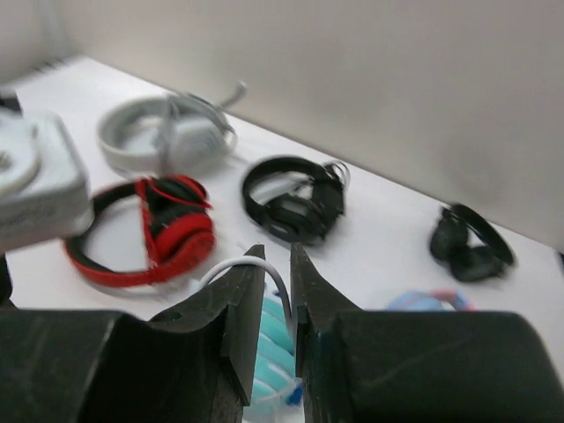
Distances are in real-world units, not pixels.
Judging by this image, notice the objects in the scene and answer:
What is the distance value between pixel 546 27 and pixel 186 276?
601mm

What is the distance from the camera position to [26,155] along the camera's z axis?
0.338ft

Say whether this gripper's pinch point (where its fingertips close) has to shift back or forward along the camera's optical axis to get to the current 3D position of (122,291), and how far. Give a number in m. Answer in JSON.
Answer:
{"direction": "forward", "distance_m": 0.276}

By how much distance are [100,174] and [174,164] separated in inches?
4.79

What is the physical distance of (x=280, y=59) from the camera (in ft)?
2.080

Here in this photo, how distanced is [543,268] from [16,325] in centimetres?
79.7

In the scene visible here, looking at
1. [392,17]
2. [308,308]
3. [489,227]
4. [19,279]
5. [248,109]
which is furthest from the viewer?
[248,109]

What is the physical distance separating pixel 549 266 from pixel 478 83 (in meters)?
0.380

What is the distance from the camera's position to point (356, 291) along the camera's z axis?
20.01 inches

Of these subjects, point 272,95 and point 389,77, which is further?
point 272,95

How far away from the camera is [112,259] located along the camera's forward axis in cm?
45.0

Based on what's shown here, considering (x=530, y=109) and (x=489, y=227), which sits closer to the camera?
(x=530, y=109)

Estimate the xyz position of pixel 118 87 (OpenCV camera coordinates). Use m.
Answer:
(-0.359, -0.255, 0.720)

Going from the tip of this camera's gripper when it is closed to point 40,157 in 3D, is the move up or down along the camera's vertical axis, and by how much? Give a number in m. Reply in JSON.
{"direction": "up", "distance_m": 0.036}

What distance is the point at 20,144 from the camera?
0.342 feet

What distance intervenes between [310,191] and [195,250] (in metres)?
0.209

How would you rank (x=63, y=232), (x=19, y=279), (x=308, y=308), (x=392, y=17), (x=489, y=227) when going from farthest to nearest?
(x=489, y=227) > (x=392, y=17) > (x=19, y=279) > (x=63, y=232) > (x=308, y=308)

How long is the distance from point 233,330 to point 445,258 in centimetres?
57.1

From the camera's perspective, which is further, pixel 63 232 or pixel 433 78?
pixel 433 78

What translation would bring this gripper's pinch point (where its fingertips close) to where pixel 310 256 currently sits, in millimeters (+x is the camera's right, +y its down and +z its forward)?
(38, 54, 383)

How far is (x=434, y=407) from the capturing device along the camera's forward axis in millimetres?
29

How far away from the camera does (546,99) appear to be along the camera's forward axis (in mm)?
530

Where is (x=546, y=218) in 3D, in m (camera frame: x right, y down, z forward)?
(0.493, 0.017, 0.655)

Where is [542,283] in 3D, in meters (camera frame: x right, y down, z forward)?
(0.455, 0.134, 0.615)

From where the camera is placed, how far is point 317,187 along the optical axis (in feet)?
1.774

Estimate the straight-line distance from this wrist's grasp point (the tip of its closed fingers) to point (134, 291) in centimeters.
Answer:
34.7

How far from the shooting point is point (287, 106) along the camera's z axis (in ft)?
2.266
